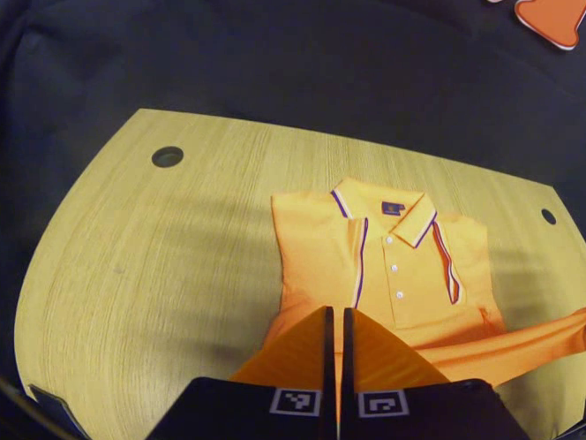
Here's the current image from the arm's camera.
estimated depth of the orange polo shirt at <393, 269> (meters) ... 0.390
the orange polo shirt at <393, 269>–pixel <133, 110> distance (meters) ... 0.710
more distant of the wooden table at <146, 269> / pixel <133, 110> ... pixel <133, 110>
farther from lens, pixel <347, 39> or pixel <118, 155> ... pixel <118, 155>
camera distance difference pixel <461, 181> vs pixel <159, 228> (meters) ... 0.186
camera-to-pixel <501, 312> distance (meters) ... 0.346
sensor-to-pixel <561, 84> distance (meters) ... 0.287
